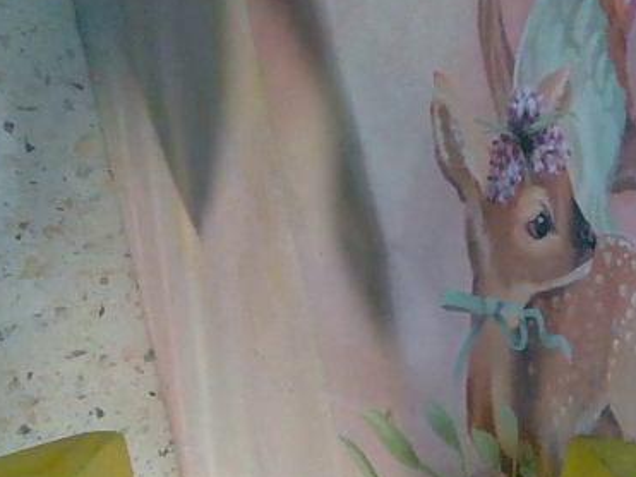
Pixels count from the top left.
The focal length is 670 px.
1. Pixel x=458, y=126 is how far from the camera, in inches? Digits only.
3.2
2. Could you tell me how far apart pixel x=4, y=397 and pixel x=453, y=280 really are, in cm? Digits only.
9.6
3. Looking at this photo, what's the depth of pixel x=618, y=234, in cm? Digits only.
10.0
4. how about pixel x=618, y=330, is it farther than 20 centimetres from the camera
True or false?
false
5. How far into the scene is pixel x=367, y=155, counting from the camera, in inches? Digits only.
3.1
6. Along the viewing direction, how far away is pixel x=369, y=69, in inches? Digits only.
3.1
